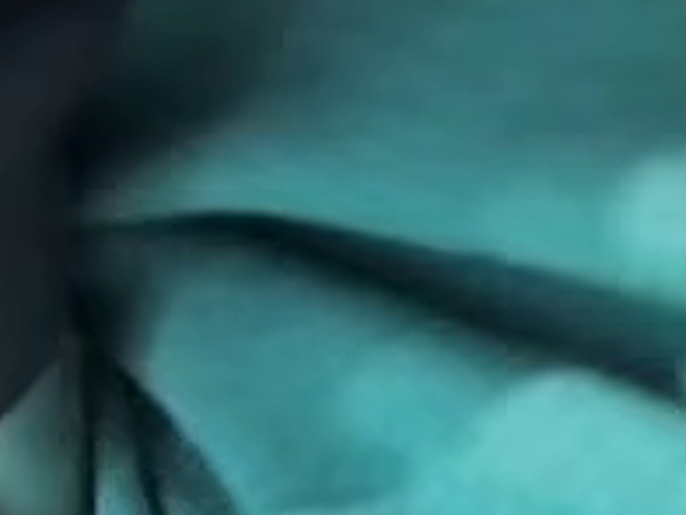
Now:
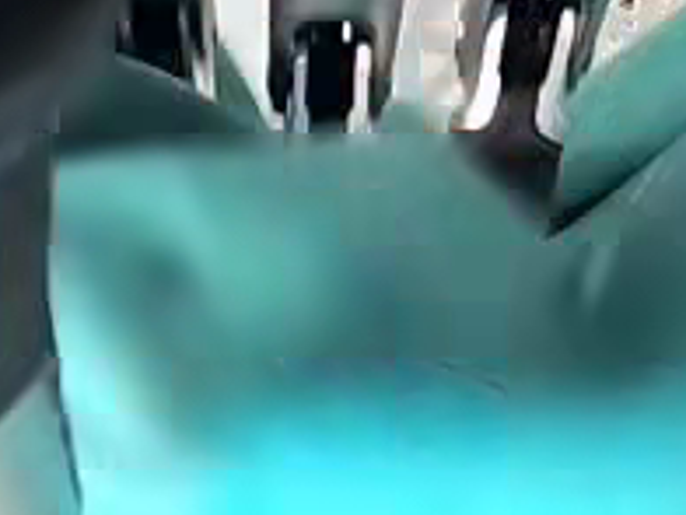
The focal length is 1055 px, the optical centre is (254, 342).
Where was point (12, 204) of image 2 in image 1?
on the gripper
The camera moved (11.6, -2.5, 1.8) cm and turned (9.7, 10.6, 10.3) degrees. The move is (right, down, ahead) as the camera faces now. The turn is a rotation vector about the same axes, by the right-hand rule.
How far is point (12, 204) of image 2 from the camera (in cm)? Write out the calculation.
In image 1: it moves with the camera, so can't triangulate
Estimated depth ≈ 6.6 cm
